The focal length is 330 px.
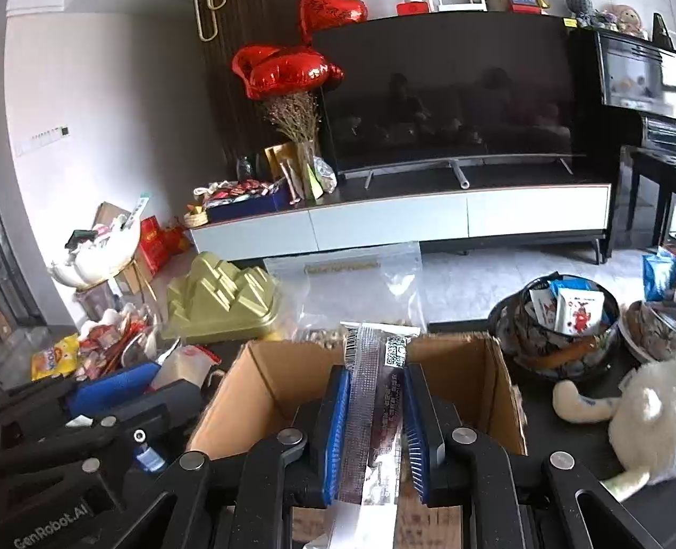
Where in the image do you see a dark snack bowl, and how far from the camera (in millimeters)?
[557,329], 328 millimeters

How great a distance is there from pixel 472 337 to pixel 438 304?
3.309 ft

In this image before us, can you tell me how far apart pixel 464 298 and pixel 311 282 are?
949 mm

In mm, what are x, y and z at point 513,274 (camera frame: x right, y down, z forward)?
(744, -5, 1254)

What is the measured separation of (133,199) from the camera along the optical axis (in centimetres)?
224.2

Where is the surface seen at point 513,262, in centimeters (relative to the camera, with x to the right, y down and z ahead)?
(78.7, -5.9, 132.6)

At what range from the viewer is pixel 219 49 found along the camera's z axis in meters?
1.35

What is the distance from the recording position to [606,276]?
3.494ft

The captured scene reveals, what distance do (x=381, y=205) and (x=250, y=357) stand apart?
3.424 ft

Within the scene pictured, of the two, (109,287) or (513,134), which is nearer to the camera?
(513,134)

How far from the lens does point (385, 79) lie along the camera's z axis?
1.25m

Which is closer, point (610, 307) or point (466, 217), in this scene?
point (610, 307)

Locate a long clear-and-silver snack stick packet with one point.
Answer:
[371, 446]

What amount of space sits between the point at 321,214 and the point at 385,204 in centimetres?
26.3

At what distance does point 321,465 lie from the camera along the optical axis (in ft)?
0.23

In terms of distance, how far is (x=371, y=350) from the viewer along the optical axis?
0.12 meters

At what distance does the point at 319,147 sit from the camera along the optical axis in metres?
1.46

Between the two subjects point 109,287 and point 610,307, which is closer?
point 610,307

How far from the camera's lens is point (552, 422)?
28.8cm
